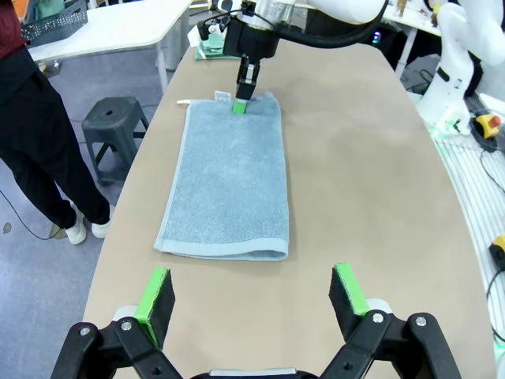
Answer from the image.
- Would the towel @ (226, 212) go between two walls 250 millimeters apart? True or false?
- true
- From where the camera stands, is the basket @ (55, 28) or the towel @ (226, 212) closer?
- the towel
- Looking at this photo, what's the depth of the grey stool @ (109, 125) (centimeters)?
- about 120.9 centimeters
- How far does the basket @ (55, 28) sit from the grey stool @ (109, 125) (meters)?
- about 0.546 meters
